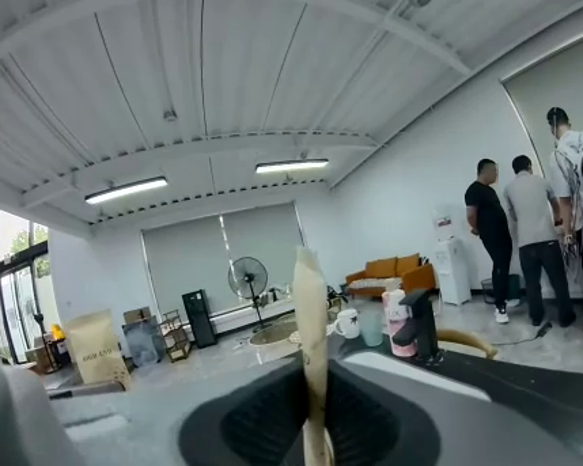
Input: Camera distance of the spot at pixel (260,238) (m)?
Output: 4.826
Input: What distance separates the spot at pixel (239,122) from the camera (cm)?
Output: 250.2
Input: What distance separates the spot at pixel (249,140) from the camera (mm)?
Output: 2795
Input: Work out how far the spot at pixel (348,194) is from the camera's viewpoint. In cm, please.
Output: 476.5
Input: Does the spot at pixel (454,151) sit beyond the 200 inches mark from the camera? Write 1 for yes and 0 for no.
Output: 0
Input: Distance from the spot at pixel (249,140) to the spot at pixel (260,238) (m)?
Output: 2.477
